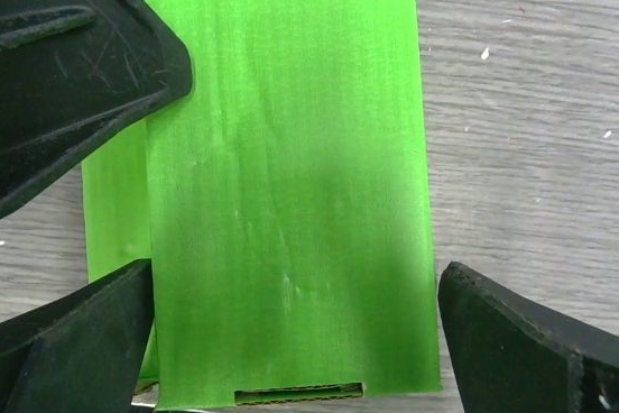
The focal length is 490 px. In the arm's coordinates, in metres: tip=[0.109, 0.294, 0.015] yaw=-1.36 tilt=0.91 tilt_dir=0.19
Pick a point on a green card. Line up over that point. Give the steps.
Green card: at (262, 186)
Where the gripper would land: (294, 273)
Error right in the picture: about -0.009 m
Error up in the picture: about 0.025 m
Picture right, in the arm's axes = (cos(yaw), sin(yaw)) = (cos(-1.36), sin(-1.36)) = (0.209, -0.978)
Picture up, in the arm's axes = (-sin(yaw), cos(yaw)) = (0.978, 0.209)
Move = error right * picture right + error up * picture up = -0.009 * (0.209, -0.978) + 0.025 * (0.978, 0.209) = (0.023, 0.014) m
Target = tip + move = (0.109, 0.294) + (0.023, 0.014) = (0.132, 0.308) m
Length of the move = sqrt(0.023^2 + 0.014^2) = 0.027 m
Lined up to begin with (within 0.02 m)? 0.027 >= 0.02, so no
